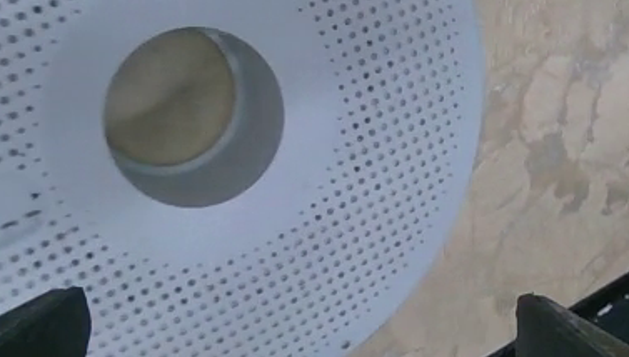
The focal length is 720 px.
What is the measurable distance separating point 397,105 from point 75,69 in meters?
0.10

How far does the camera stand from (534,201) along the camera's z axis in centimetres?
35.5

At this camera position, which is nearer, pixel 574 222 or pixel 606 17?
pixel 606 17

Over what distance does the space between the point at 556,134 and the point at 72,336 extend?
0.27 metres

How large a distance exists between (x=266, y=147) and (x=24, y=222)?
0.255 ft

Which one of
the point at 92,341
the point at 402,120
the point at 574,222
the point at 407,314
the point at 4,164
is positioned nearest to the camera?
the point at 4,164

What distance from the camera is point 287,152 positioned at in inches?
9.07

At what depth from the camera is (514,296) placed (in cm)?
36.4

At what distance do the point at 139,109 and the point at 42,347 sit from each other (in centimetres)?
15.9

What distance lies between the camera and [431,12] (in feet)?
0.77

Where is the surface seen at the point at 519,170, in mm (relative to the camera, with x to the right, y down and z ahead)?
(100, -4, 347)

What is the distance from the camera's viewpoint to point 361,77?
23.1 cm

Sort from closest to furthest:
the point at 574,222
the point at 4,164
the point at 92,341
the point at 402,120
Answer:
the point at 4,164, the point at 92,341, the point at 402,120, the point at 574,222

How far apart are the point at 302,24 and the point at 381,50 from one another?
0.03 meters

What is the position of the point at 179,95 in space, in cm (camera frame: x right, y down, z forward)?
(-5.2, -3.2, 27.8)

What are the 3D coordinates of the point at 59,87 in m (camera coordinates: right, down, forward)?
(-0.070, -0.025, 0.199)

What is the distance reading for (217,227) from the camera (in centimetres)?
22.8

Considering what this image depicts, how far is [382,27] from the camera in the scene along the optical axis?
22.9 centimetres

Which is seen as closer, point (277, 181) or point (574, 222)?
point (277, 181)

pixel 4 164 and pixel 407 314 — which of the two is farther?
pixel 407 314

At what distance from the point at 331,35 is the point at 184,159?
3.56 inches

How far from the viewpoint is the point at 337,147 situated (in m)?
0.23

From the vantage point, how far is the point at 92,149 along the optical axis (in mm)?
207
